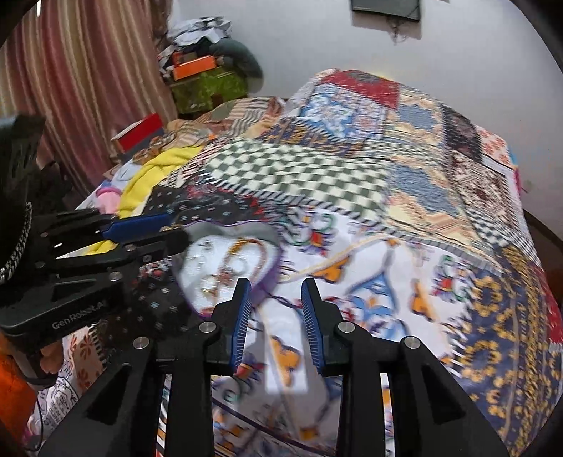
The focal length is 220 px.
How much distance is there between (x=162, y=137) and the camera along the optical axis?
2.566 ft

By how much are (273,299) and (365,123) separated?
0.502m

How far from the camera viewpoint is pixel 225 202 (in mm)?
264

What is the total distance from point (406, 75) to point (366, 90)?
0.802 m

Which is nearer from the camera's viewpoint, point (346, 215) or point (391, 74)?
point (346, 215)

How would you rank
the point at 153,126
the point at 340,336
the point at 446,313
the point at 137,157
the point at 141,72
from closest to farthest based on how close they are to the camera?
the point at 340,336 < the point at 446,313 < the point at 137,157 < the point at 153,126 < the point at 141,72

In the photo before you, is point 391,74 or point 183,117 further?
point 183,117

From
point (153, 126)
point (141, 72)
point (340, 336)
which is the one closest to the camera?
point (340, 336)

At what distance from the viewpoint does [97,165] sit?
113.7cm

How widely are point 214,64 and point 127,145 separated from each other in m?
0.777

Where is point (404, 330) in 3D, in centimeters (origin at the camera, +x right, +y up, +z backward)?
(10.7, -8.7, -15.4)

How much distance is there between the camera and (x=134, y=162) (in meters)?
0.669

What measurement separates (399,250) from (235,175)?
0.218 m

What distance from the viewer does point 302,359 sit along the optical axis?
0.483 feet

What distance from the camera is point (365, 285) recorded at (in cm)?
17.6

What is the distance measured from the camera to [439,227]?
0.200 meters

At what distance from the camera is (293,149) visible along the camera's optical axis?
1.037 ft

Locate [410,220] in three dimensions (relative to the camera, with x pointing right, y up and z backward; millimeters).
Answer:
(136, 9, -205)

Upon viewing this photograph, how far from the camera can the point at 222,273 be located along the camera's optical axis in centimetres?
17.7

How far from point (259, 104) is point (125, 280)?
1.021 m

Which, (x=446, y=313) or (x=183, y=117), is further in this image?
(x=183, y=117)

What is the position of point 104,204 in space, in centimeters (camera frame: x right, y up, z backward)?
(-50.7, 7.2, -48.1)

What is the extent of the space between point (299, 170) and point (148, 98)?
1.684 m
